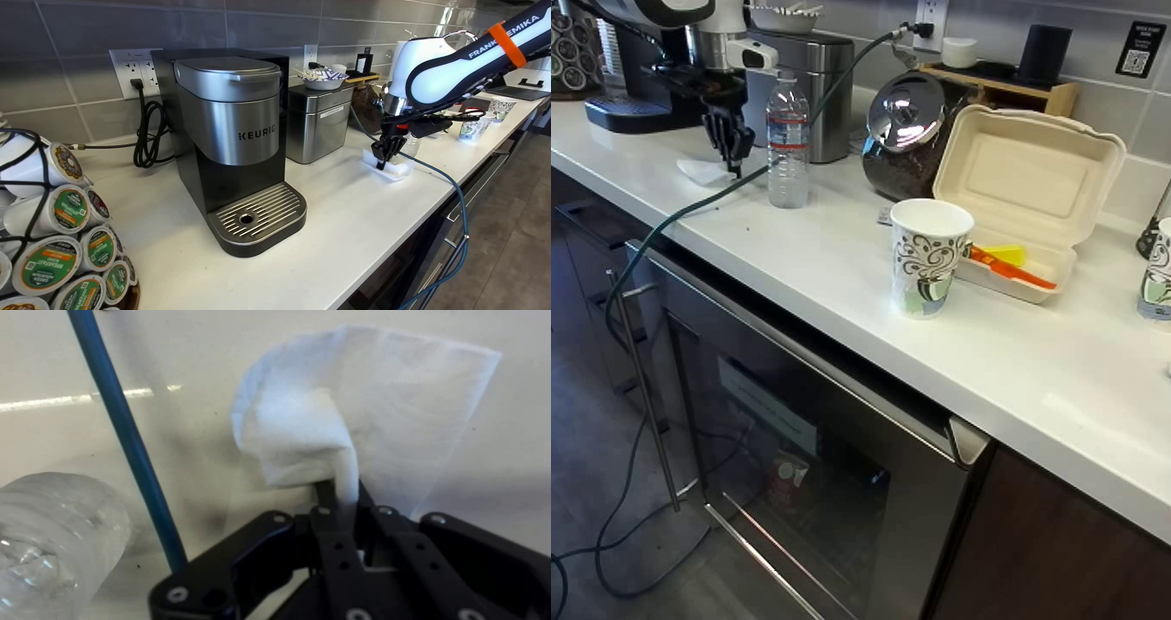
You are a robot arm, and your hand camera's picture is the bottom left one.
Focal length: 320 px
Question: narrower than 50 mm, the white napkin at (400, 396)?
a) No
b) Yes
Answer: a)

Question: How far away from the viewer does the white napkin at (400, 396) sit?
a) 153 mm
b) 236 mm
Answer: a)

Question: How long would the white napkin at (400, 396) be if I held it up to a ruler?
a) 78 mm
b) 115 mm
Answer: b)

